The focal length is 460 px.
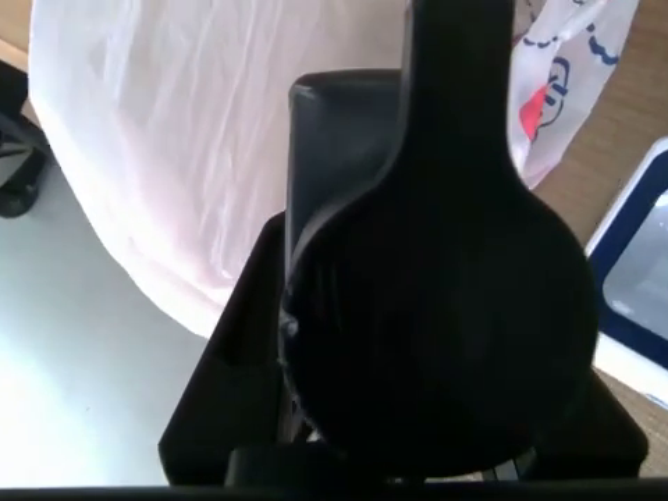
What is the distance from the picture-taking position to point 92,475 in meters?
1.331

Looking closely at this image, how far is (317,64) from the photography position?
0.317 metres

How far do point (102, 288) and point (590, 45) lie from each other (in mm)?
1508

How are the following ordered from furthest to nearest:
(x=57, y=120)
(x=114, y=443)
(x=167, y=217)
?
(x=114, y=443) > (x=167, y=217) > (x=57, y=120)

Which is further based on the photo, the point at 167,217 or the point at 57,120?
the point at 167,217

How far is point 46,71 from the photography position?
181mm

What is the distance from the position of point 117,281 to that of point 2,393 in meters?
0.598

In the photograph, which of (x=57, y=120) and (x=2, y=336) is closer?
(x=57, y=120)

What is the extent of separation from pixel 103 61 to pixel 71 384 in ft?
4.941

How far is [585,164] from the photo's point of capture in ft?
0.899

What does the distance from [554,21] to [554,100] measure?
4.9 centimetres

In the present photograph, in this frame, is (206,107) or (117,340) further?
(117,340)

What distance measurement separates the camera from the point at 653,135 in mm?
261

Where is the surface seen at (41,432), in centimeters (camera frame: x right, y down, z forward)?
(-93.3, 57.9, 142.7)

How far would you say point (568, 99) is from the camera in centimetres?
24.0

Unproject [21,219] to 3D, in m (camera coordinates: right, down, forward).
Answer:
(-1.138, -0.114, 1.630)

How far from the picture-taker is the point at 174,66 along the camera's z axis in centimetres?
23.9

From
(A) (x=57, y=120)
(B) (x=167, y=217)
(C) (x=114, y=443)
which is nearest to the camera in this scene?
(A) (x=57, y=120)

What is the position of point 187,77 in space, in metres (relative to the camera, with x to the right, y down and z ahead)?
(-0.080, -0.095, 0.247)

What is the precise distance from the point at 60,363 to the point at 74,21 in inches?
61.17

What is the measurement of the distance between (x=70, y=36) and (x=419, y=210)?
0.642 feet

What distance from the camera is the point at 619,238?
0.669 feet

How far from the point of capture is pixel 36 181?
1.549 m
